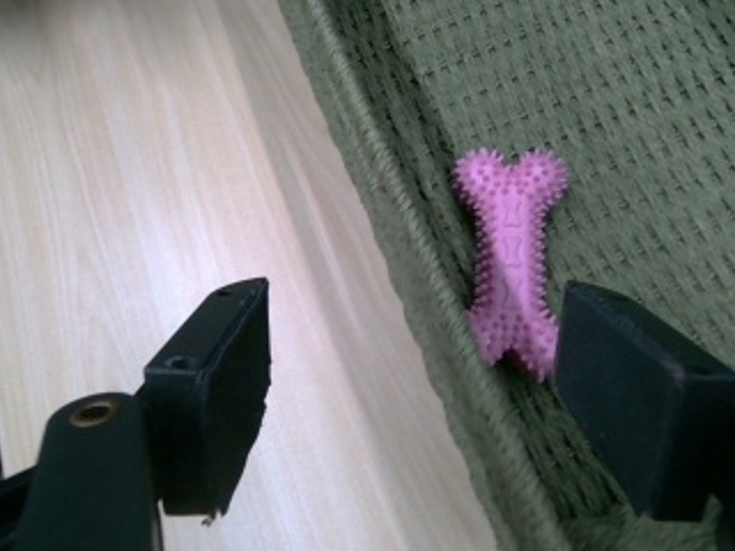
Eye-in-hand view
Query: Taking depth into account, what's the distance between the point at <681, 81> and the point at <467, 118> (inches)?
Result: 4.9 inches.
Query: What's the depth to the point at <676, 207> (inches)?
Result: 10.5 inches.
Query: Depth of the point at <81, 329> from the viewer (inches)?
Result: 11.4 inches.
